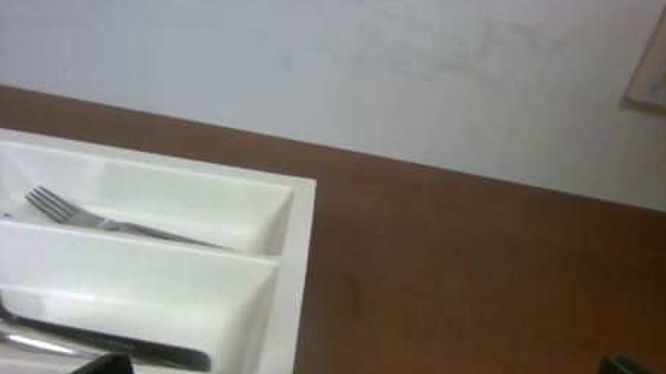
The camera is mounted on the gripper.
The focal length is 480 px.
How far does the camera sit from point column 131, row 37?
(1) 0.582 metres
(2) 0.404 metres
(3) 0.280 metres
(4) 0.838 metres
-> 1
Please compute the straight-line distance between point column 458, row 106 and point column 516, row 65.
(1) 0.236 metres
(2) 0.082 metres
(3) 0.400 metres
(4) 0.139 metres
-> 2
Give me the depth of point column 426, row 28.
(1) 0.279 metres
(2) 1.093 metres
(3) 0.552 metres
-> 3
I need the actual distance from point column 131, row 37 to point column 109, row 118, not the on-screen one.
(1) 0.058 metres
(2) 0.033 metres
(3) 0.099 metres
(4) 0.171 metres
-> 3
Estimate how far from the lens point column 516, row 65 is.
(1) 1.069 metres
(2) 0.564 metres
-> 2
Taking 0.4 metres as the threshold, is point column 433, row 27 beyond it from the camera?
(1) Yes
(2) No
-> 1
Along the viewing direction, how far away is point column 646, row 37?
(1) 0.361 metres
(2) 0.538 metres
(3) 0.802 metres
-> 2
